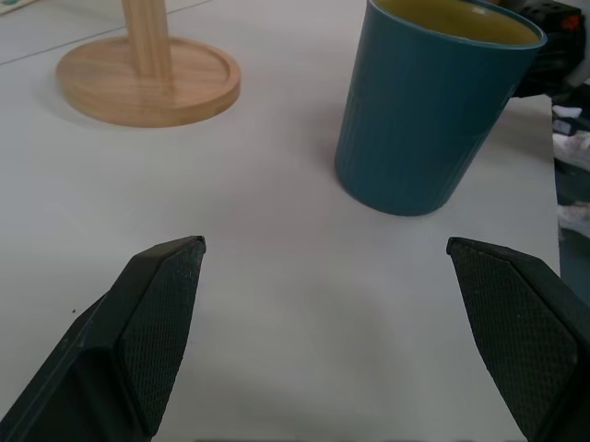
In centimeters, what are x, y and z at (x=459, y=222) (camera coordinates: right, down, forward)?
(9.3, 0.0, 20.4)

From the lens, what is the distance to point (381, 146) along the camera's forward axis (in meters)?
0.18

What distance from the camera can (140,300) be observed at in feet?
0.21

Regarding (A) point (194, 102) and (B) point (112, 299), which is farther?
(A) point (194, 102)

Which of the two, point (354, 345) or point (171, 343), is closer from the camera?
point (171, 343)

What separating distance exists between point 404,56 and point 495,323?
0.365 ft

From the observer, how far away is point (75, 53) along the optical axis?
26.1 centimetres

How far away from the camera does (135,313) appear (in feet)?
0.21

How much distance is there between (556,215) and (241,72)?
25.5cm

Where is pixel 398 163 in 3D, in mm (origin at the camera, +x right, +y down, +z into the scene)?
(50, -29, 176)

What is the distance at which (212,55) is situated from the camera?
0.30 m

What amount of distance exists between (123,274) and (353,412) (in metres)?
0.09

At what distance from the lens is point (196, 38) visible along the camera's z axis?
0.34 meters

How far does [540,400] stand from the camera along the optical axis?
0.06 meters

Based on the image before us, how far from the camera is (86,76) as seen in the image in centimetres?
24.4

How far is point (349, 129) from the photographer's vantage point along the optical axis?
0.19 m

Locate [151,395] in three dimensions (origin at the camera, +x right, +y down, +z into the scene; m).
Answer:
(-0.027, 0.033, 0.068)

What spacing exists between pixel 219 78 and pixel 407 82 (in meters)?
0.17

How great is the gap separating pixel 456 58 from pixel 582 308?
10.9 centimetres

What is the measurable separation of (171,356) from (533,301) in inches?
2.87

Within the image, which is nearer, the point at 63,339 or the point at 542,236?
the point at 63,339

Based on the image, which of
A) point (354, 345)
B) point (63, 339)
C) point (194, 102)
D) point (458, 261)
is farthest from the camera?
point (194, 102)

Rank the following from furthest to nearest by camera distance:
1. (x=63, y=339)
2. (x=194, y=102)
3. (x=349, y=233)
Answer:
(x=194, y=102) > (x=349, y=233) > (x=63, y=339)
